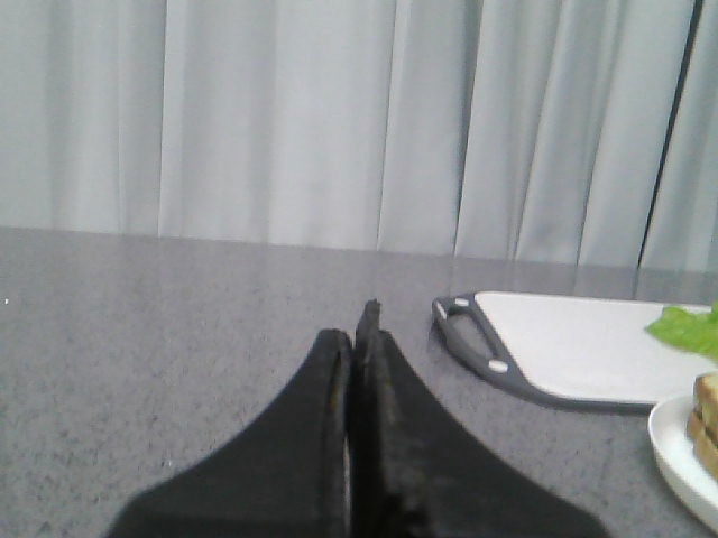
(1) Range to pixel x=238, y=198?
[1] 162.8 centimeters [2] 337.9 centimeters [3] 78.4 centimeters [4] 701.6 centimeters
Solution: [3] 78.4 centimeters
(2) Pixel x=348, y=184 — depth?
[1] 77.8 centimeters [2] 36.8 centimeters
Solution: [1] 77.8 centimeters
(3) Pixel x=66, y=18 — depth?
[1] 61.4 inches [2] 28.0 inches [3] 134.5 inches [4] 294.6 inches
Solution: [2] 28.0 inches
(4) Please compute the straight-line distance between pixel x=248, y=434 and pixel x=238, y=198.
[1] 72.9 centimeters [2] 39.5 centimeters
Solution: [1] 72.9 centimeters
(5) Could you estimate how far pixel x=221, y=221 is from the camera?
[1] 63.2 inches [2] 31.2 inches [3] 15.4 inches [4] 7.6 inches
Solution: [2] 31.2 inches
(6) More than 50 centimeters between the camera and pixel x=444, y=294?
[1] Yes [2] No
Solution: [1] Yes
